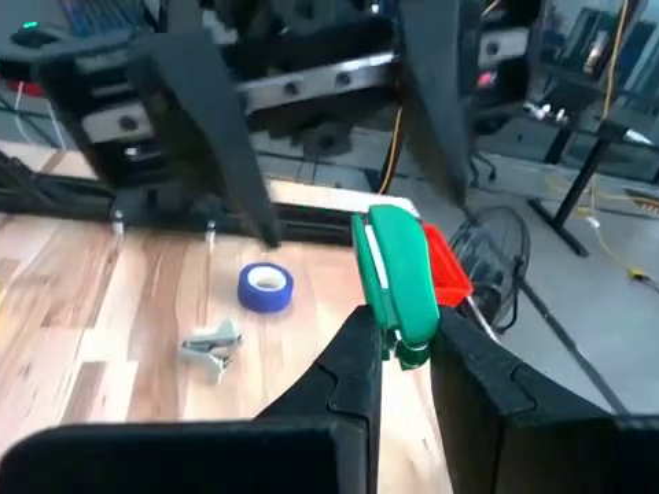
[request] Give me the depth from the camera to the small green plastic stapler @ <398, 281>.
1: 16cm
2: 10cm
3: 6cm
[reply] 2
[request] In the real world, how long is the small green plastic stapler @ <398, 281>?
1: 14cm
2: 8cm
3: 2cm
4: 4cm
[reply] 4
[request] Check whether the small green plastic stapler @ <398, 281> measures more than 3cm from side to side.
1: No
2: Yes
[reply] 1
